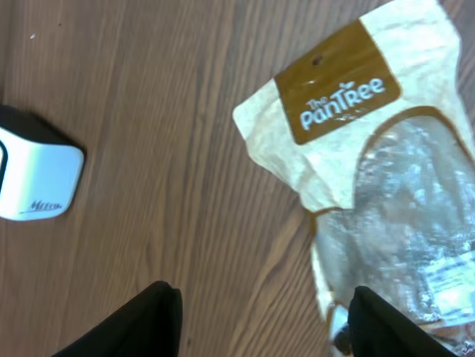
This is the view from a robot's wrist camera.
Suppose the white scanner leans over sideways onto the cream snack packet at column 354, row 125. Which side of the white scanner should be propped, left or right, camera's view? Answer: Right.
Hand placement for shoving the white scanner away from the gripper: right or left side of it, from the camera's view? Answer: Right.
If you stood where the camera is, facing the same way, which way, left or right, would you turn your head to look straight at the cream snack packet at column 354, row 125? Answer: Right.
